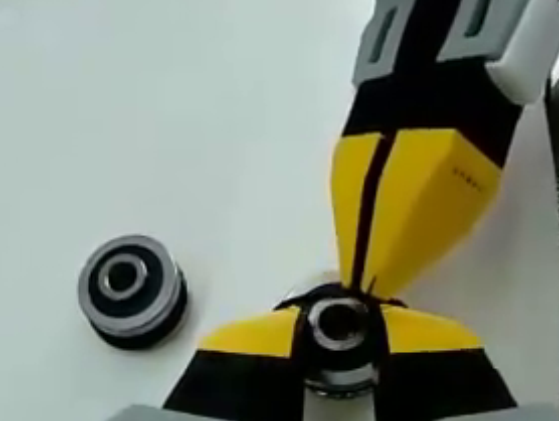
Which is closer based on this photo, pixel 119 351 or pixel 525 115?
pixel 119 351

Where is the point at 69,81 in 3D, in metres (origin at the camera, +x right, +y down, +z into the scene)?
(-0.162, -0.086, 0.284)

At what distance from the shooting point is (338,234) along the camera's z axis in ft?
0.421

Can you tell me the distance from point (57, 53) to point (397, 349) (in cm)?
35.6

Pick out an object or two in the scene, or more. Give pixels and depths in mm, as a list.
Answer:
- small metal wheel (340,333): 137 mm

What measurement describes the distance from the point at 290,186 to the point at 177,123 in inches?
3.27

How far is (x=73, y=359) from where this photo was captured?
15.2cm

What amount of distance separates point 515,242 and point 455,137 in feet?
0.295

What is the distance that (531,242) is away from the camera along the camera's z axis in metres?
0.157

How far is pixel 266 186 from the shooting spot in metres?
0.198

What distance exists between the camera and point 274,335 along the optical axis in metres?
0.105

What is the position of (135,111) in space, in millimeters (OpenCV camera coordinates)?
(-90, -56, 248)

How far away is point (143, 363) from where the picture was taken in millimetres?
150

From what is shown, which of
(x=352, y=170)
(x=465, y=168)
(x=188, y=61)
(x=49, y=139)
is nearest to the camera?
(x=465, y=168)

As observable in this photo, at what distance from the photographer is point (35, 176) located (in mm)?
222

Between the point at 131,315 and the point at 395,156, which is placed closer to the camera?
the point at 395,156

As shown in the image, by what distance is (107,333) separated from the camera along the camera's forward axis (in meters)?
0.145

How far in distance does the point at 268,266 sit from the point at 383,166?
0.229 feet
